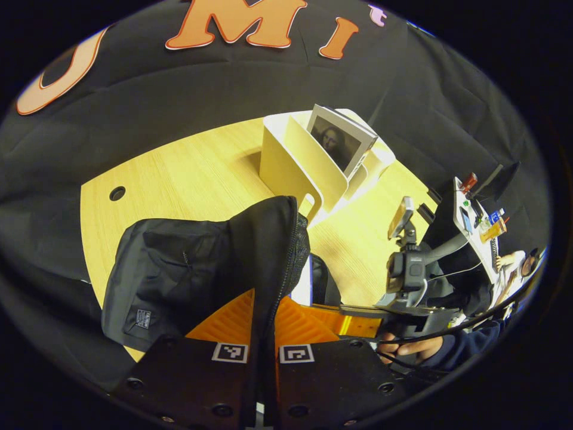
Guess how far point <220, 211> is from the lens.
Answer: 440 millimeters
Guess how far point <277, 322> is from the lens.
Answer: 94 millimeters
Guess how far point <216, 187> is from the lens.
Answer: 477 millimeters
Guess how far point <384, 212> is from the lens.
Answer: 562 millimeters
